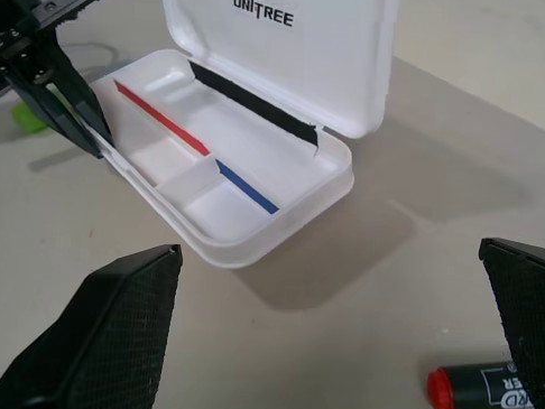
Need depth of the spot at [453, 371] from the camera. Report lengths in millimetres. 170 mm
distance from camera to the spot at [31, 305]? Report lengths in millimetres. 232 mm
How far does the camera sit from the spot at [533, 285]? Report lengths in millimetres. 77 mm
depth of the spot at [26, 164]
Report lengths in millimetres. 309 mm
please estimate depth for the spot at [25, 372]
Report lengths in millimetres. 59 mm
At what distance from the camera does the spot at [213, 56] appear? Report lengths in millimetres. 307 mm
